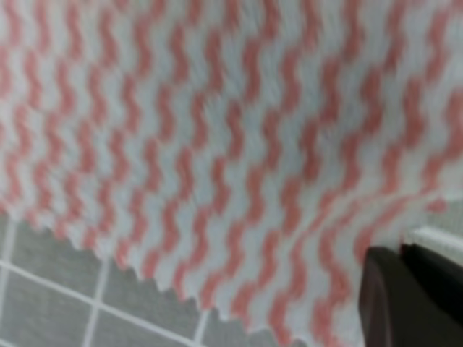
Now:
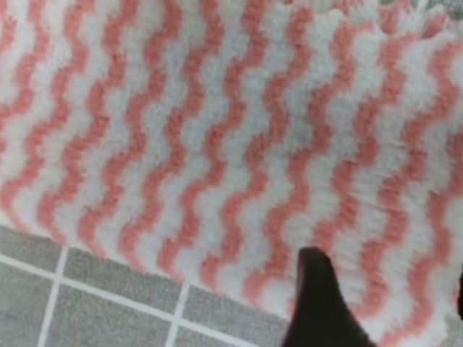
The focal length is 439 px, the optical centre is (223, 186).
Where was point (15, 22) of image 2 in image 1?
out of view
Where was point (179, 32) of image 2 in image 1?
out of view
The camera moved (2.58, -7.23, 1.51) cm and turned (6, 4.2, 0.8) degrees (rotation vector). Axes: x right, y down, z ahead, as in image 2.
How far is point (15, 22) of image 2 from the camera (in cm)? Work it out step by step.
Same point in image 1: out of view, so can't triangulate
Depth: about 17.2 cm
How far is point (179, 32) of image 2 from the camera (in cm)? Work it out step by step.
Same point in image 1: out of view, so can't triangulate
Depth: about 16.2 cm
